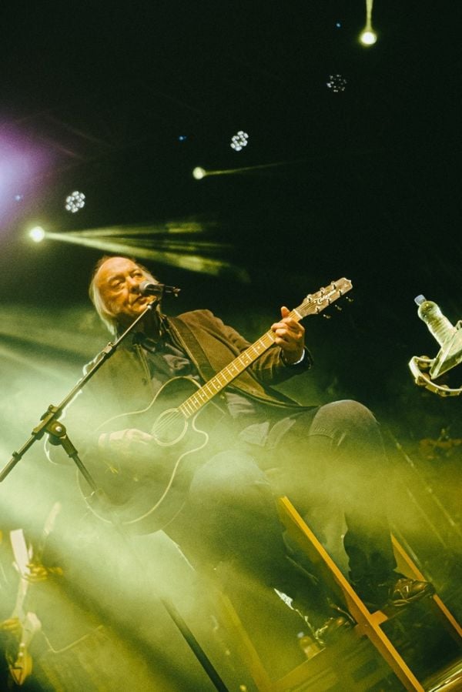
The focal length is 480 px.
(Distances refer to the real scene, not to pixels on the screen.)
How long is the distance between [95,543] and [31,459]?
1.62 m

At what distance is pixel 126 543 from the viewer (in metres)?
2.08

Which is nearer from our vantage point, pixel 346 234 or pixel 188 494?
pixel 188 494

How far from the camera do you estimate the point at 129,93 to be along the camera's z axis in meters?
4.16

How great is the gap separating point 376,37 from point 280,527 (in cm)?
365

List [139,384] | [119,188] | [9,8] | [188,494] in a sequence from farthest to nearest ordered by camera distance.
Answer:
1. [119,188]
2. [9,8]
3. [139,384]
4. [188,494]

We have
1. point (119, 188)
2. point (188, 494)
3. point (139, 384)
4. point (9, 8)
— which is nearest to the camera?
point (188, 494)

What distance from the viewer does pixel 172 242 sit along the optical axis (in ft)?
15.5

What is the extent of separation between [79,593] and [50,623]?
1.08 feet

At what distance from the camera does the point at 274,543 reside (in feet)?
7.21

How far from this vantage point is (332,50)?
152 inches

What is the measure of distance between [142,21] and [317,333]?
9.40 ft

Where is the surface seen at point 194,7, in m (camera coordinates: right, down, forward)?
(-0.29, -2.65, 3.75)

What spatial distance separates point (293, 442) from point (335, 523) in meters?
0.46

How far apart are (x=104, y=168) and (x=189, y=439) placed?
3099 mm

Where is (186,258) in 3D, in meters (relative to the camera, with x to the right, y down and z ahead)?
(-0.43, -0.86, 4.69)

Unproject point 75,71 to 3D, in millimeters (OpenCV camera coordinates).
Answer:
(-1281, -2264, 3965)

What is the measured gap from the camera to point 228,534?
7.22 ft

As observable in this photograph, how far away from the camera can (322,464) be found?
225 centimetres

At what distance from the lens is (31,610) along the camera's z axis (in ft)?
11.9

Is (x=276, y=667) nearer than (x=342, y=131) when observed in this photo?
Yes

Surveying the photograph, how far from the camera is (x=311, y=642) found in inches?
101

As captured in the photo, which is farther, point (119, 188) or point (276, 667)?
point (119, 188)
